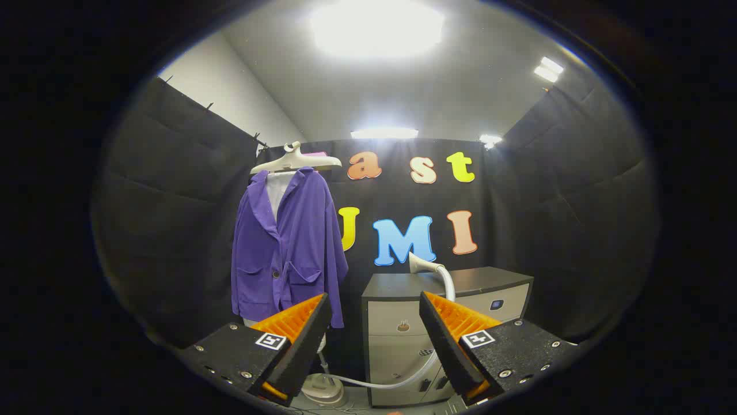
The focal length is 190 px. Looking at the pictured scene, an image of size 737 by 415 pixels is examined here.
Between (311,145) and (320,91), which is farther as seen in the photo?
(320,91)

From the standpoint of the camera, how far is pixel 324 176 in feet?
4.150

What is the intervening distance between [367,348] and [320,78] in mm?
3139

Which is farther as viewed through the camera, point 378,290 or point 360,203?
point 360,203

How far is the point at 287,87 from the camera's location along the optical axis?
1.985 meters

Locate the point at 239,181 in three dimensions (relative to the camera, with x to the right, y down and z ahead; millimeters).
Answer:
(-999, -282, 1108)

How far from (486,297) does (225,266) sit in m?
1.316

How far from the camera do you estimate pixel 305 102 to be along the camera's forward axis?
7.893ft

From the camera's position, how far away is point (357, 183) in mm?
1231

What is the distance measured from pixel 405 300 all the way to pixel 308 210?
0.393m

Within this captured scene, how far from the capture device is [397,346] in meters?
0.414

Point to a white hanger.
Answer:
(295,161)

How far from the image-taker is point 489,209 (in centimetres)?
101.4

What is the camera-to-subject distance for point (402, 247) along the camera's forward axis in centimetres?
105.3

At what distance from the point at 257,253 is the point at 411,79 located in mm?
2819

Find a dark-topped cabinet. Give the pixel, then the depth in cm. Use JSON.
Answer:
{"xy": [397, 328], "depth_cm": 41.9}

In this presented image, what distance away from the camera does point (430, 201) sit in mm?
1124

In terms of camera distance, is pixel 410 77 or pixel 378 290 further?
pixel 410 77

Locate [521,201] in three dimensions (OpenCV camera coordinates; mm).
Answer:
(778, -81, 778)
